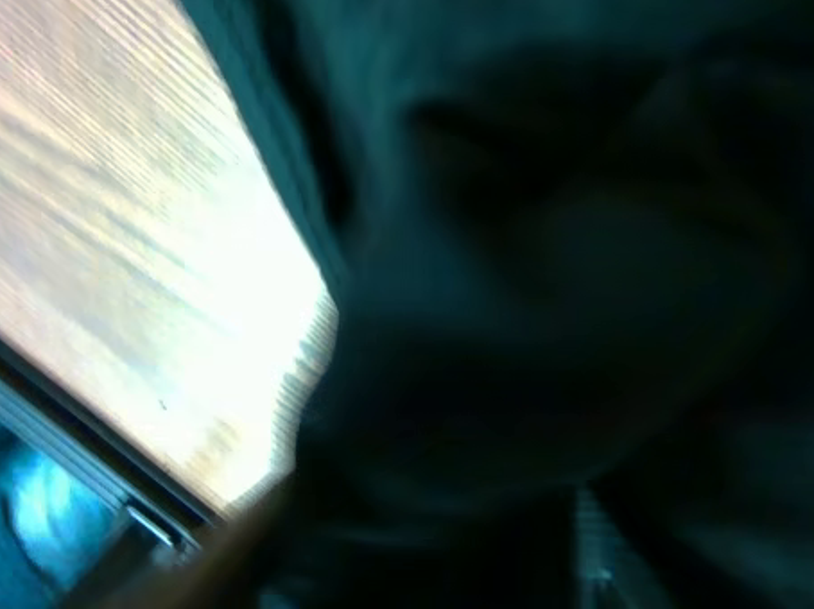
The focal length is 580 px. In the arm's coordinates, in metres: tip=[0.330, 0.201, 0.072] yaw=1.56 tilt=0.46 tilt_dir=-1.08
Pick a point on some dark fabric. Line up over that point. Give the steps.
Dark fabric: at (644, 171)
Spot straight below the gripper: (554, 262)
Gap right in the picture ≈ 0.016 m
Gap up in the picture ≈ 0.029 m
Picture right, in the arm's axes = (cos(yaw), sin(yaw)) = (cos(1.56), sin(1.56)) = (0.011, 1.000)
Picture up, in the arm's axes = (-sin(yaw), cos(yaw)) = (-1.000, 0.011)
Move = gap right × picture right + gap up × picture up = 0.016 × (0.011, 1.000) + 0.029 × (-1.000, 0.011) = (-0.029, 0.016) m
New position = tip + move = (0.330, 0.201) + (-0.029, 0.016) = (0.301, 0.217) m
Distance to move = √((-0.029)² + 0.016²) = 0.033 m
Lined up before the move (within 0.02 m)? 0.033 ≥ 0.02, so no
